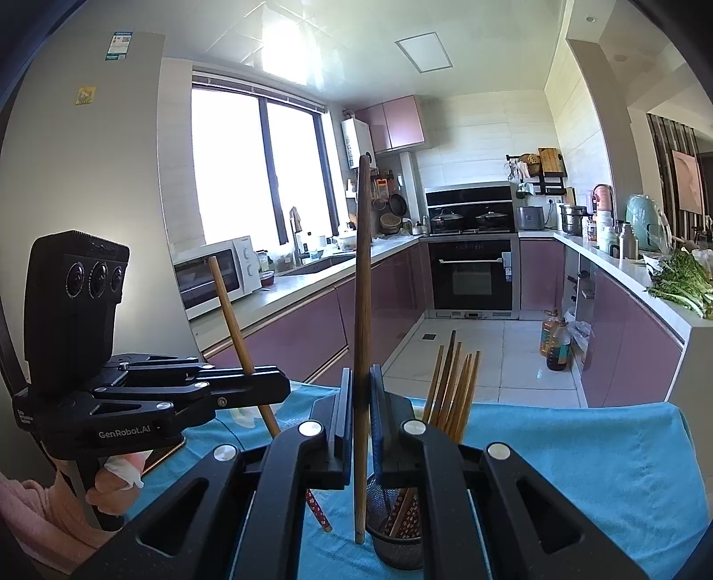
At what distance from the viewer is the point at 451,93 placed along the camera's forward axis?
2035 mm

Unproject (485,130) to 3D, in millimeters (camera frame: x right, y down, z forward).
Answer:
(1299, -1821, 2140)

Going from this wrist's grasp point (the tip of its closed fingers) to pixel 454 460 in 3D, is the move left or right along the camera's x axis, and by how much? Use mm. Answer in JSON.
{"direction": "right", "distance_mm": 25}

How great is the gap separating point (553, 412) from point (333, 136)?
8.591 feet

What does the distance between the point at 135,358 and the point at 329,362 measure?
3.672 ft

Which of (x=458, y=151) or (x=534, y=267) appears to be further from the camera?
(x=458, y=151)

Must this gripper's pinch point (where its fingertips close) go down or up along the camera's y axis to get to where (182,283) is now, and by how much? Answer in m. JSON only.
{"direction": "up", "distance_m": 0.127}

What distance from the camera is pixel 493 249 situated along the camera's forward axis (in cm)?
209.0

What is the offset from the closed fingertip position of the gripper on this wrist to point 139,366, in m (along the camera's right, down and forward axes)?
(-0.145, 0.001, 0.006)

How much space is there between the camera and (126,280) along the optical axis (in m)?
0.418

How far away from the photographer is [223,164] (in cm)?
139.2

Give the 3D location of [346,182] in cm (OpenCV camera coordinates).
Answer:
(-11.5, -116.7, 235.0)

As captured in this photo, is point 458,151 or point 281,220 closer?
point 281,220

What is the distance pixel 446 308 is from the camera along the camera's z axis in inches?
98.17

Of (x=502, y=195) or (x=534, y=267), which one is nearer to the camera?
(x=534, y=267)

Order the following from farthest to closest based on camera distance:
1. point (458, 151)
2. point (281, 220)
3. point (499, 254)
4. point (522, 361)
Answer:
point (458, 151) > point (499, 254) > point (281, 220) > point (522, 361)

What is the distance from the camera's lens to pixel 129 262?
424mm

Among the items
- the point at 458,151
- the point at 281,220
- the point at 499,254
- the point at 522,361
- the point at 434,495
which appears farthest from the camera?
the point at 458,151

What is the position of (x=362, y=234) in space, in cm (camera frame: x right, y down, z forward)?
(0.2, -2.8, 10.3)

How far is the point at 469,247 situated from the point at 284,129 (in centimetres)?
186.8

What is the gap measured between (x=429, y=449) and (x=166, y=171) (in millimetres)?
1476

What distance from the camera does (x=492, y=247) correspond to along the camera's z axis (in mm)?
2089

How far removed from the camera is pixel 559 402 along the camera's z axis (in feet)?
3.783

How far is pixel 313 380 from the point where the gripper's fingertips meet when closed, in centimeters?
105.7

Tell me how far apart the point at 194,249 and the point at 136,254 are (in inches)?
16.77

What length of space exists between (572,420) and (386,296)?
158.1cm

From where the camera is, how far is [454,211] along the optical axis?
2.390m
